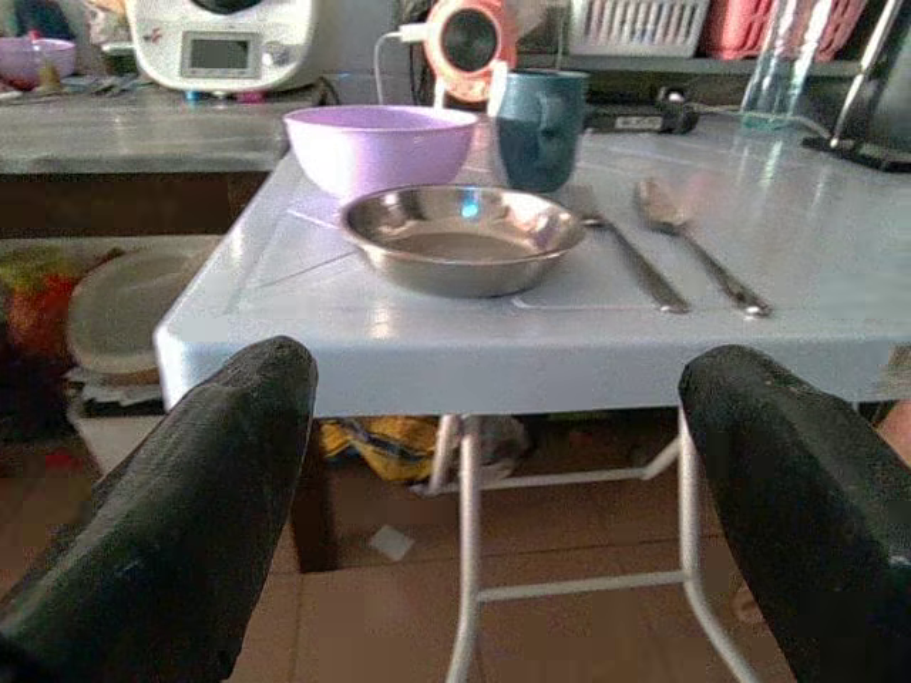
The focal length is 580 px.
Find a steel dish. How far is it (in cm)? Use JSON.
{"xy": [464, 235], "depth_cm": 37.1}
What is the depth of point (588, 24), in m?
0.855
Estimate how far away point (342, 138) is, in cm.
37.0
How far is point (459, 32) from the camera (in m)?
0.811
